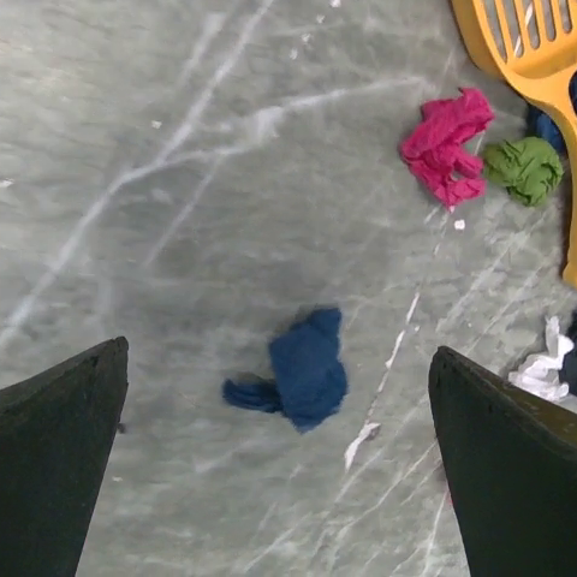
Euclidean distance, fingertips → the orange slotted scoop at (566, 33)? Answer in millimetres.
248
